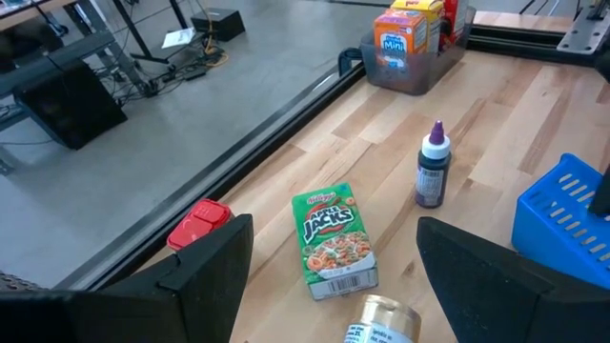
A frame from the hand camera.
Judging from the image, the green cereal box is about 12.4 centimetres long.
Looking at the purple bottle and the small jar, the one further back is the purple bottle.
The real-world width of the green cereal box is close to 7.3 centimetres.
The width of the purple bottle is 3.3 centimetres.
